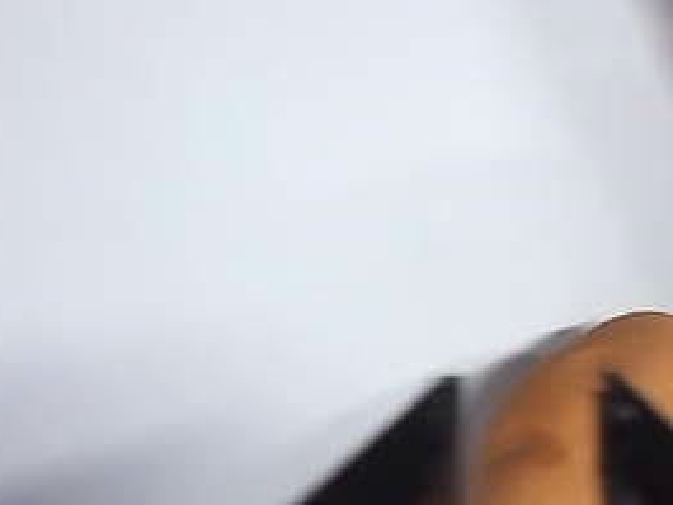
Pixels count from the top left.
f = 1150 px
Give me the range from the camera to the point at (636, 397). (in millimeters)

around 118 millimeters

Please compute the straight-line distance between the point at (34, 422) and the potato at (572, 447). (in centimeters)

around 13.5 centimeters

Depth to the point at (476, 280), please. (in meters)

around 0.361 meters

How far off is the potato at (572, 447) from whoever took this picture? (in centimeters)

around 27.9 centimeters

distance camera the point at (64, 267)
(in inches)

around 13.1 inches

